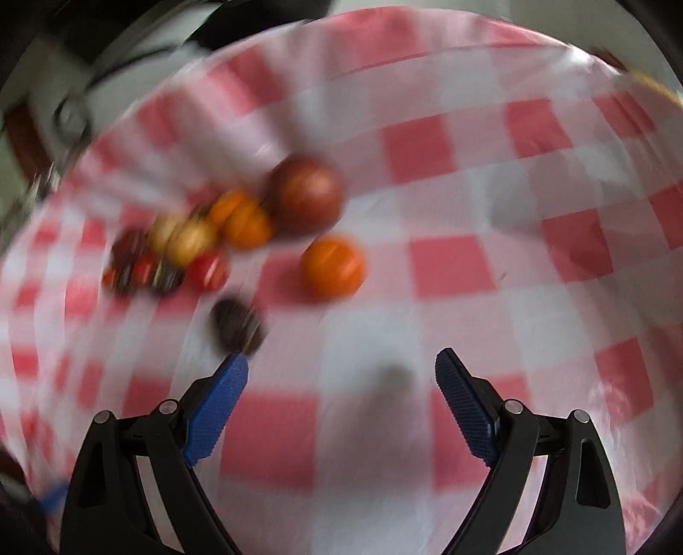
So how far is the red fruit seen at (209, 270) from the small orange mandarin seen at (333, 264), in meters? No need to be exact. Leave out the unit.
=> 0.10
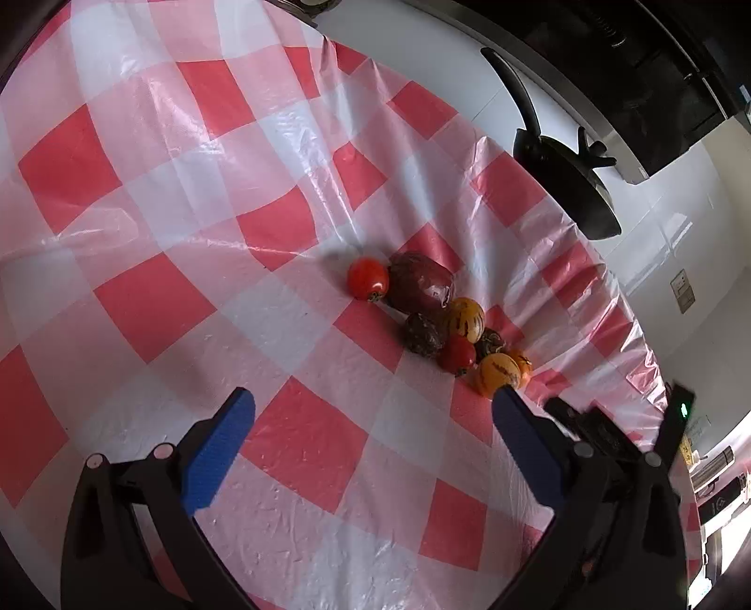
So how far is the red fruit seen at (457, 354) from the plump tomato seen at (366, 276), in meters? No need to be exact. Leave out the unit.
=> 0.10
